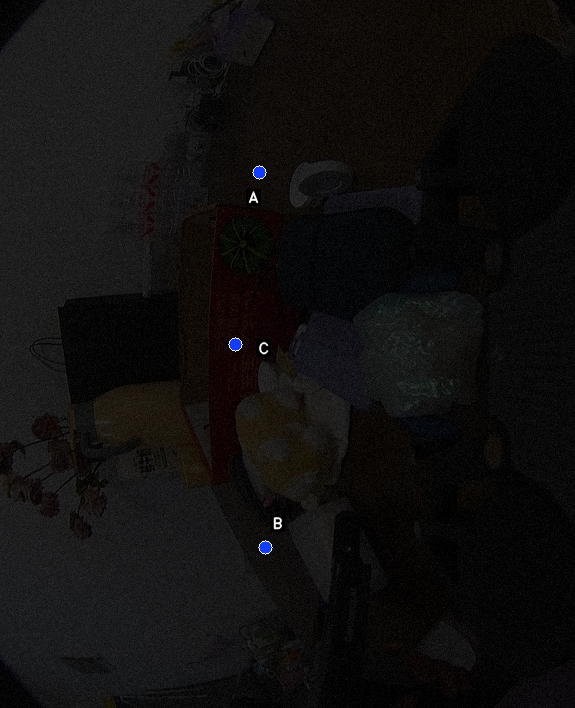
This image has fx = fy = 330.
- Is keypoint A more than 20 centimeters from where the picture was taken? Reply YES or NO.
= YES
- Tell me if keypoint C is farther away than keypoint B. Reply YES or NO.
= NO
